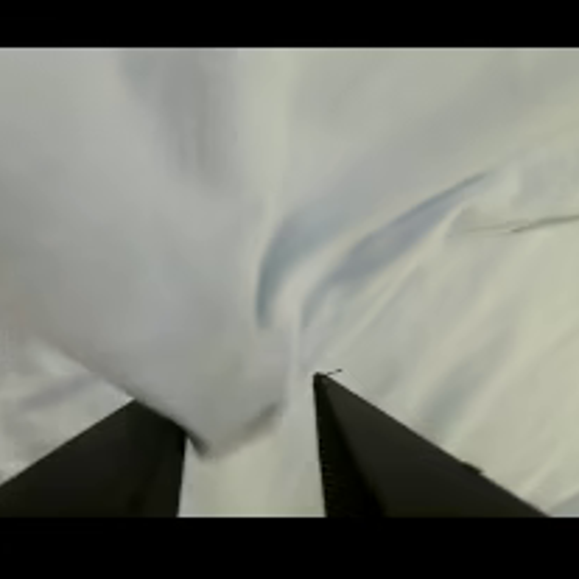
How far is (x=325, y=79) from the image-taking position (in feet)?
0.57

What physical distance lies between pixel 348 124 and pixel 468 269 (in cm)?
8.2

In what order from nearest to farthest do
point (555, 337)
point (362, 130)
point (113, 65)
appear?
point (113, 65)
point (362, 130)
point (555, 337)

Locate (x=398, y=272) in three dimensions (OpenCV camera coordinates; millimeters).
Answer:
(37, -6, 228)

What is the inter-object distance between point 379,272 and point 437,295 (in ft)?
0.10

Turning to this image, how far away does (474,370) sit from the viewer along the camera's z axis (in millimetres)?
278

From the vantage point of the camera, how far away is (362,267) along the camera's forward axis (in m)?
0.22

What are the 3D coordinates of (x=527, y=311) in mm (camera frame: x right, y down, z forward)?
(94, 9, 271)

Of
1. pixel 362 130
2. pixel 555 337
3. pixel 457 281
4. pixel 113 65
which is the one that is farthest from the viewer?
pixel 555 337

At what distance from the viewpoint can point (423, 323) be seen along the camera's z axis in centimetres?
24.8

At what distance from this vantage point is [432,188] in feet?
0.70

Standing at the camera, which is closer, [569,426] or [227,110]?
[227,110]

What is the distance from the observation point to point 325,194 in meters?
0.20

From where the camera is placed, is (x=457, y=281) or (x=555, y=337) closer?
(x=457, y=281)

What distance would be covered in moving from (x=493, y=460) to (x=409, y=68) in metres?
0.21

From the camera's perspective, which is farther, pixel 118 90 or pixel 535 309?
pixel 535 309

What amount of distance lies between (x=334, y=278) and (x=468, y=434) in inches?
4.87

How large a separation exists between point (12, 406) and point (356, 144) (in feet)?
0.42

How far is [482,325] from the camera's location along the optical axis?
26.4 centimetres

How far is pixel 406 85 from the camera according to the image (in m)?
0.19

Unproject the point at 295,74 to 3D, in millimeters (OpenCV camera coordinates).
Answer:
(1, -54, 170)

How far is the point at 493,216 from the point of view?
23.1 centimetres

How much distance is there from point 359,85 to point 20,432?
0.466ft
